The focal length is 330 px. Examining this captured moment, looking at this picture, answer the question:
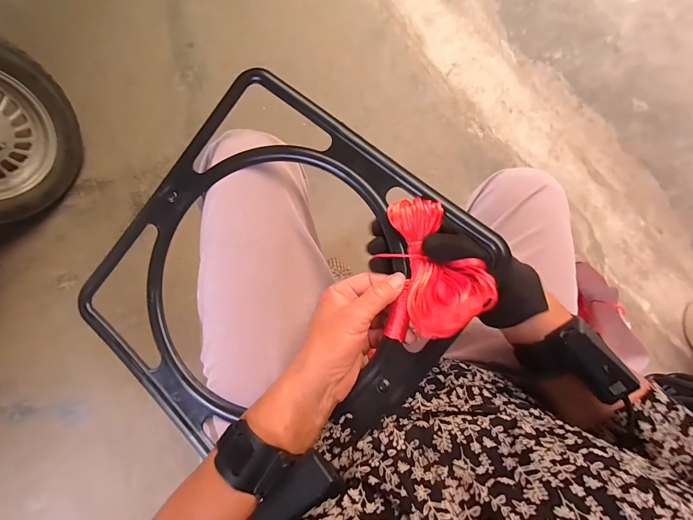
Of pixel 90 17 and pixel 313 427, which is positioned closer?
pixel 313 427

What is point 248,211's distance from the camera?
12.76 inches

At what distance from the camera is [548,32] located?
41.40 inches

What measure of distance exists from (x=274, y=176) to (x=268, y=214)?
46 mm

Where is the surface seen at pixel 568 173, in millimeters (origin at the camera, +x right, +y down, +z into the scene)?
(607, -237, 913)

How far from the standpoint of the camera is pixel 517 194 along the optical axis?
0.47 meters

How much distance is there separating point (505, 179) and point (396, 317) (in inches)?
12.80

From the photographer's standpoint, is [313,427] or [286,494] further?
[313,427]

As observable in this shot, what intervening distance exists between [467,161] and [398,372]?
2.542 ft

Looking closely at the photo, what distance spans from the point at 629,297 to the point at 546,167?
39.3 cm

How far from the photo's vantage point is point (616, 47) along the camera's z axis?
1031mm

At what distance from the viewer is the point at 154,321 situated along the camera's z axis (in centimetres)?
34.0

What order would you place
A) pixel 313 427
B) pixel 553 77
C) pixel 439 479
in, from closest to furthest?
pixel 439 479 → pixel 313 427 → pixel 553 77

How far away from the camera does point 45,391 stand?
800 millimetres

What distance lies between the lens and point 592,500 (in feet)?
0.56

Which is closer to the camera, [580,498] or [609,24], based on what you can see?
[580,498]

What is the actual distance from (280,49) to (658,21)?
119.0 cm

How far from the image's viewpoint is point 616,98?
97.2 centimetres

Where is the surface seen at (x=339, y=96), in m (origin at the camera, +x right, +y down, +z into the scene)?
(-0.020, -0.464, 0.943)

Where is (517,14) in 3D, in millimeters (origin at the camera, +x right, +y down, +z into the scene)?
(546, -787, 1066)

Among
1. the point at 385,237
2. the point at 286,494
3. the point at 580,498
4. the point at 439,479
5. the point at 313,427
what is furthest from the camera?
the point at 385,237

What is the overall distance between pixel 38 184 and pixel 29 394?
51.7cm

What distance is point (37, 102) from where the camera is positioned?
75.7 cm
